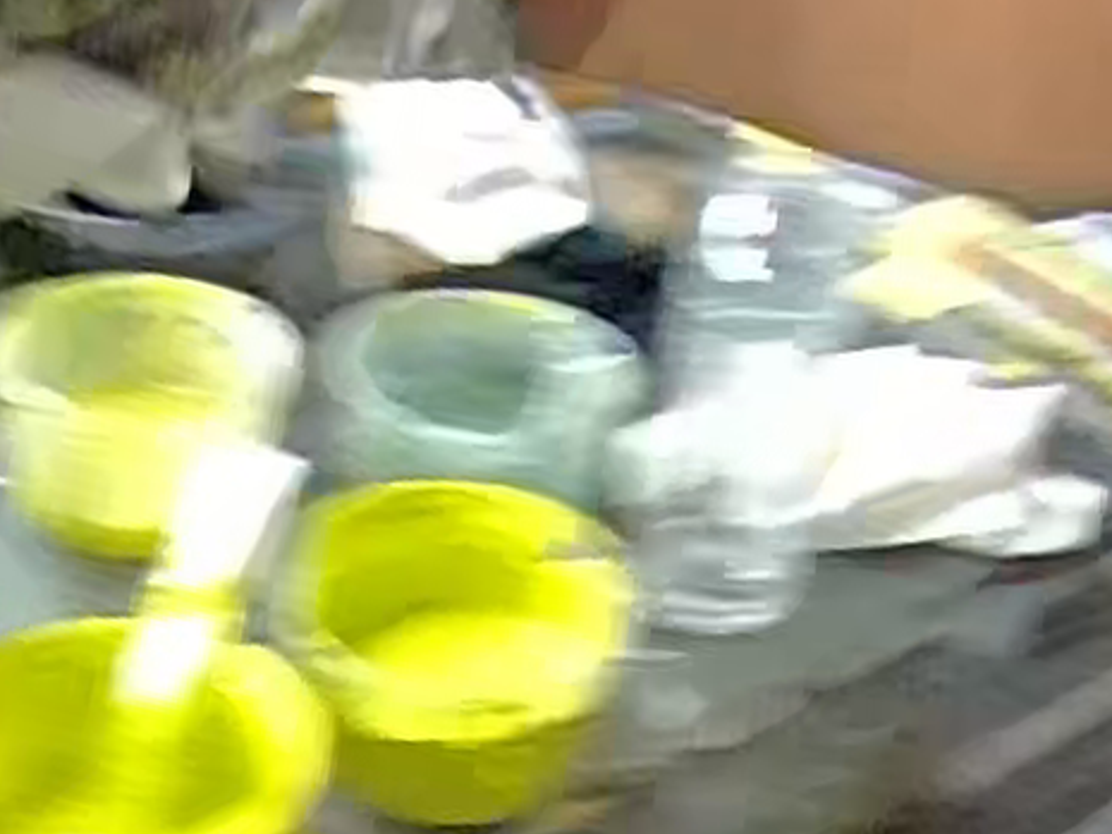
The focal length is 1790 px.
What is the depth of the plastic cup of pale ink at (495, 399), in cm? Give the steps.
Endpoints: (310, 369), (647, 403)
Real span ~ 13.7 cm
Span in pixels = sqrt((647 - 310)**2 + (403 - 369)**2) = 339 px
Distance = focal length * real span / span in pixels = 1790 * 13.7 / 339 = 72.3 cm
